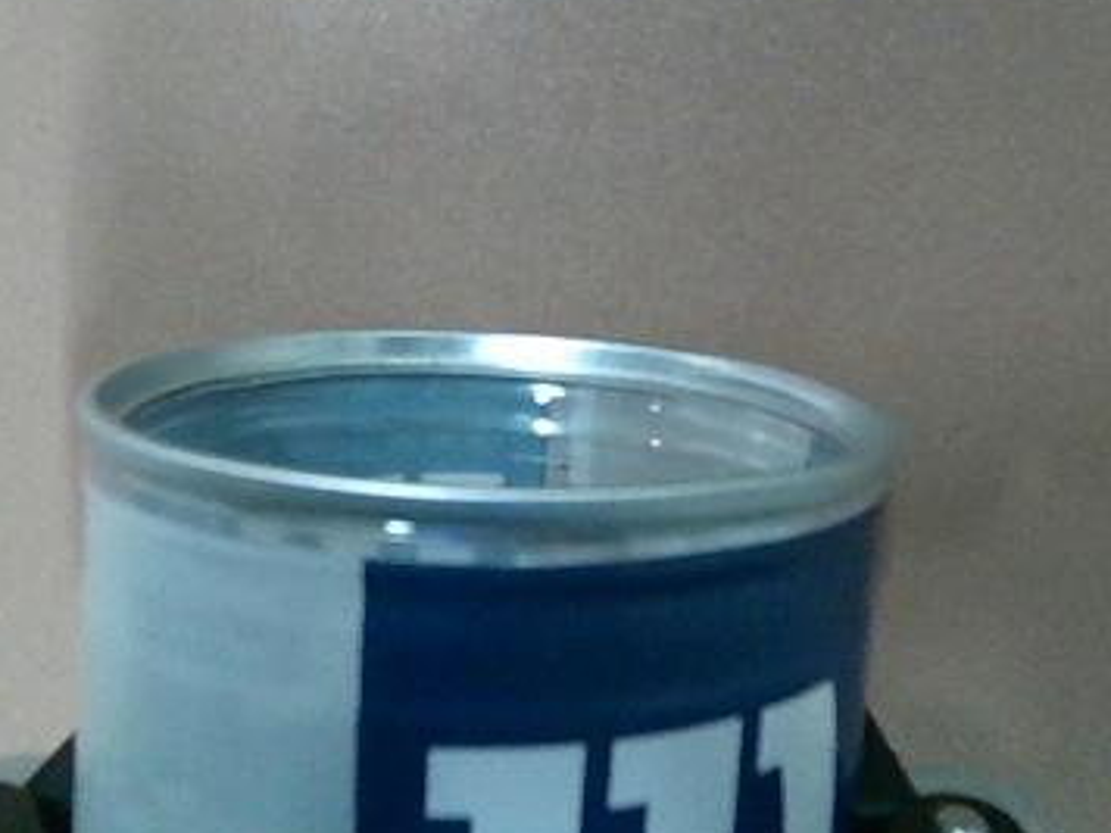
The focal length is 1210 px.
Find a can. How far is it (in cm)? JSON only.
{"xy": [479, 628], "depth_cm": 9.2}
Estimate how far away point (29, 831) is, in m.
0.105
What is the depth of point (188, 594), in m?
0.097
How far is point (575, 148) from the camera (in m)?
0.152
